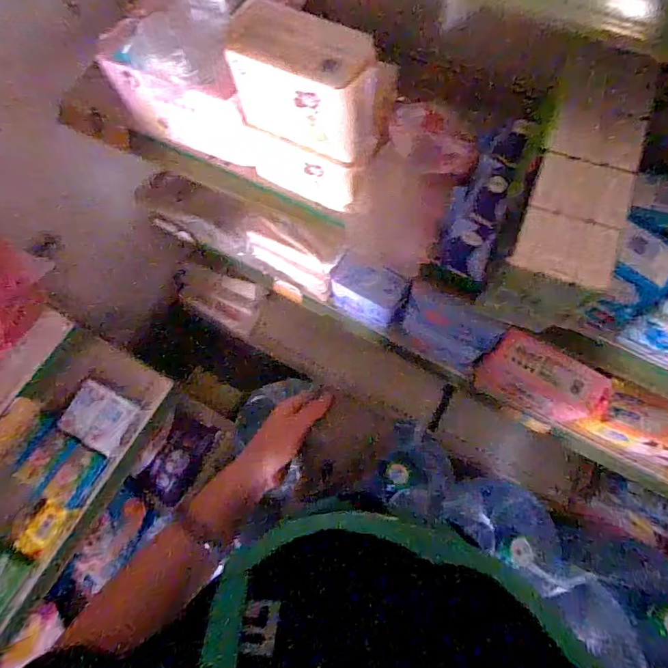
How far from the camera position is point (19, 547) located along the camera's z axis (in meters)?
0.876

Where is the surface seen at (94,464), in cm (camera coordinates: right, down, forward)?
(-52.2, 28.5, 93.4)

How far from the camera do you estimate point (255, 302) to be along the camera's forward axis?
1389 mm

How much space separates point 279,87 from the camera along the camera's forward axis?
0.489 m

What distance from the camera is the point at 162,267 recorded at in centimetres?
119.1

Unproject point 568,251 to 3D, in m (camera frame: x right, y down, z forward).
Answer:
(0.175, -0.062, 0.320)

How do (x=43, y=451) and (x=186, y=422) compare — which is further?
(x=186, y=422)

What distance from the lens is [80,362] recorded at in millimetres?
1038

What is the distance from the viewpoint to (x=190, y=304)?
1.288 m

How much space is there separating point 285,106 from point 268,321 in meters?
0.960

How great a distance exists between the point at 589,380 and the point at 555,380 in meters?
0.058

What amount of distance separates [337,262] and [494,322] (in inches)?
13.22

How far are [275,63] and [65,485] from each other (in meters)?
0.926

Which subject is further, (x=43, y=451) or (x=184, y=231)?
(x=184, y=231)

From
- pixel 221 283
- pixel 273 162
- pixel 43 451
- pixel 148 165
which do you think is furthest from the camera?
pixel 221 283

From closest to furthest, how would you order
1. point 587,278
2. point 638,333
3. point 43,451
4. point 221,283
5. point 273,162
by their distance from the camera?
point 587,278, point 638,333, point 273,162, point 43,451, point 221,283

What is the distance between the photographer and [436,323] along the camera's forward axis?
89.5 cm

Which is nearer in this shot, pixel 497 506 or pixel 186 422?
pixel 497 506

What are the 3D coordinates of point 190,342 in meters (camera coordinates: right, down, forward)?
(-0.444, 0.026, 1.329)

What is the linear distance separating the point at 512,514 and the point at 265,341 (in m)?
0.889

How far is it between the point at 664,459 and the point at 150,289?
1248 mm

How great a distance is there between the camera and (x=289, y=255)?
94.5 cm

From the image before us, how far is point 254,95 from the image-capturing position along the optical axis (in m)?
0.528
